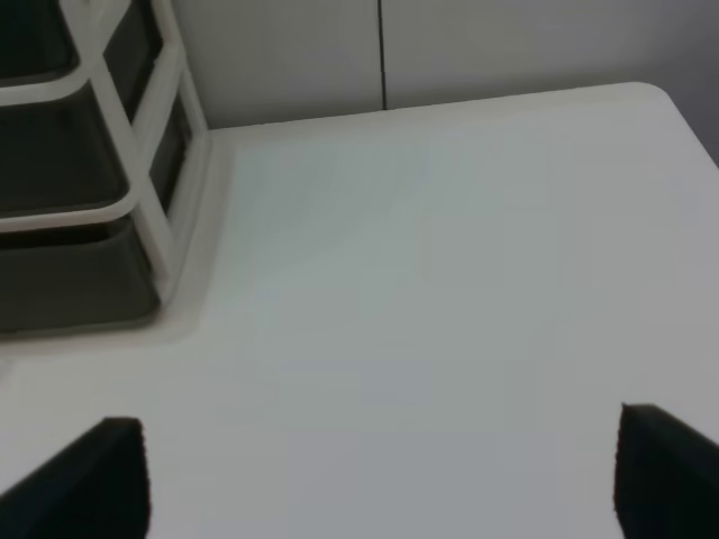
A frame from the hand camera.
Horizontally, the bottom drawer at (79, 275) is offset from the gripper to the left.
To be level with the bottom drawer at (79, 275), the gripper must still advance 34.0 centimeters.
